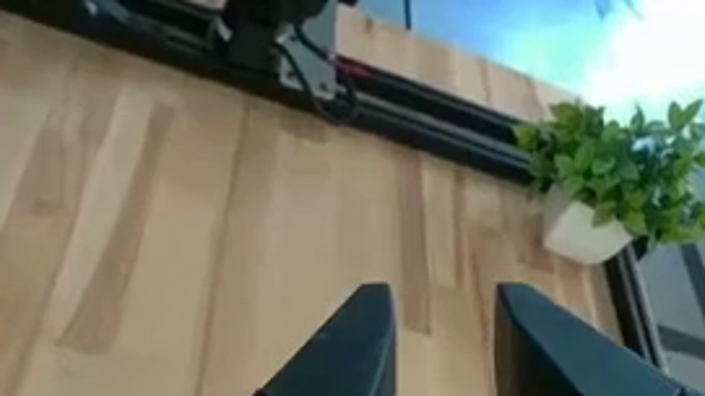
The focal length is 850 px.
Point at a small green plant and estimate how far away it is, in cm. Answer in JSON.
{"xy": [623, 165], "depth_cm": 66.7}
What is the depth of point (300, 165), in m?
0.69
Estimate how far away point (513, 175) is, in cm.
79.8
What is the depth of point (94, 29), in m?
0.68
